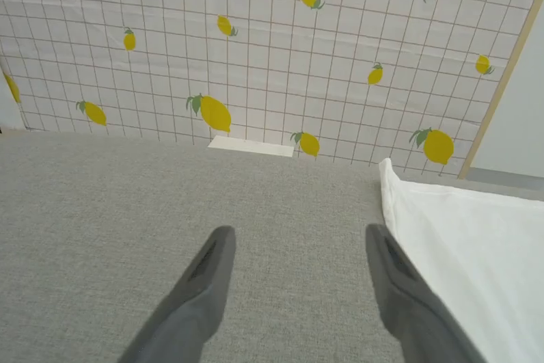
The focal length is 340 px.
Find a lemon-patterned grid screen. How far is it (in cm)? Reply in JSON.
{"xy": [262, 61], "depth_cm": 80.1}
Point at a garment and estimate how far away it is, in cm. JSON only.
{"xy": [536, 292], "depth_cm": 24.3}
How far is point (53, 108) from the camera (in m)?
0.94
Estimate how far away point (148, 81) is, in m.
0.86
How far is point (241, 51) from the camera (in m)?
0.79
